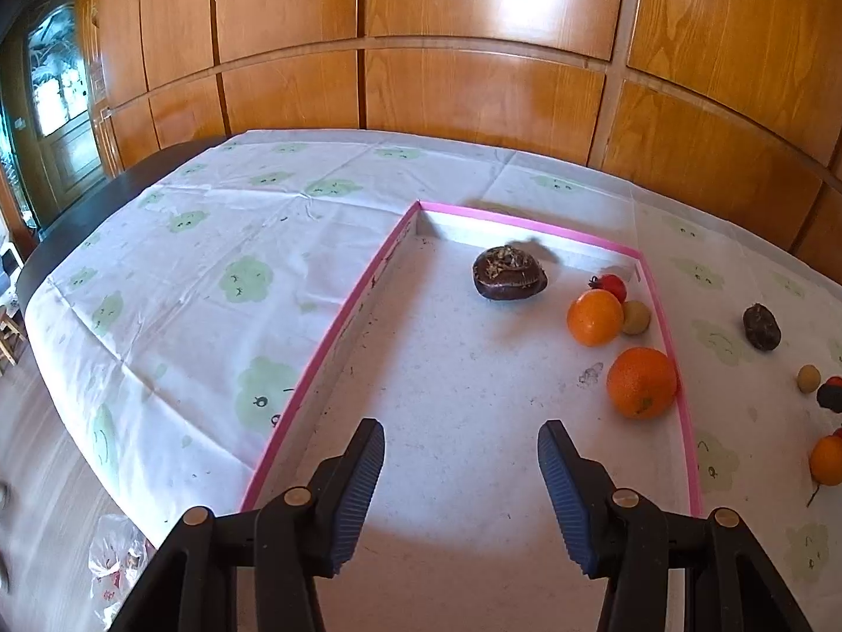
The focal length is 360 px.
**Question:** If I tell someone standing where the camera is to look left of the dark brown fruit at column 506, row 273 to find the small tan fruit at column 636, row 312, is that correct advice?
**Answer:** no

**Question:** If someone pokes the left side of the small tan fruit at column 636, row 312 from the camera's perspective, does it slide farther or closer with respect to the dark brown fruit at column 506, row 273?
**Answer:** farther

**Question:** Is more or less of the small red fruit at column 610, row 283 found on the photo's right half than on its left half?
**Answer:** more

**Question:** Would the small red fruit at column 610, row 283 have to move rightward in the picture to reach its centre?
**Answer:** no

